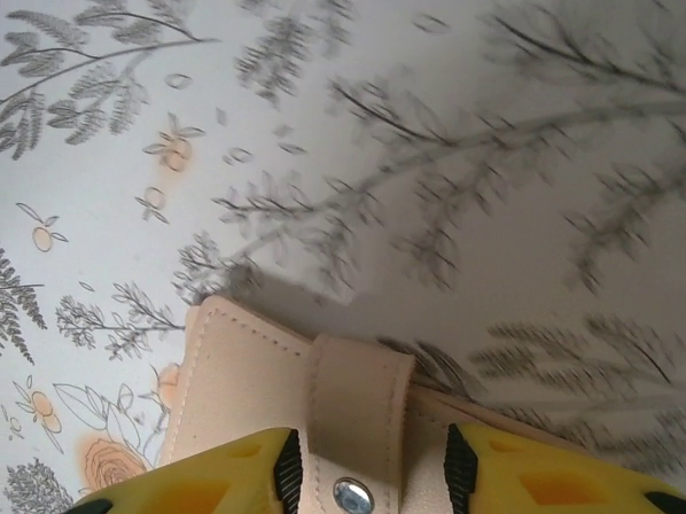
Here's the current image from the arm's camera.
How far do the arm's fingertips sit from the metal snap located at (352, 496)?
2.0 centimeters.
